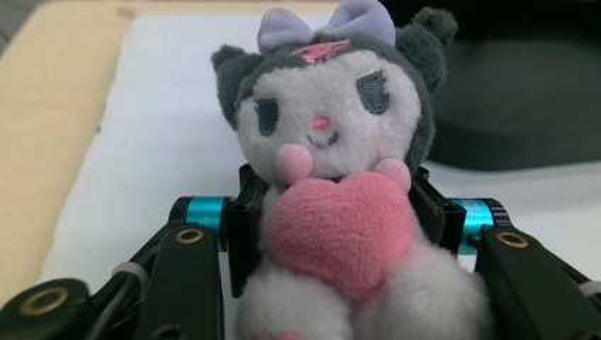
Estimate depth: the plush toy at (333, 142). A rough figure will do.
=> 7 cm
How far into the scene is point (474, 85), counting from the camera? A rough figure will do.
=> 22 cm
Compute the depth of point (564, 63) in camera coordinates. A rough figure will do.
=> 25 cm
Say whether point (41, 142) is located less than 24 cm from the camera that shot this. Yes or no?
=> yes
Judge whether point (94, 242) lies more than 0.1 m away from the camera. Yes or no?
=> yes
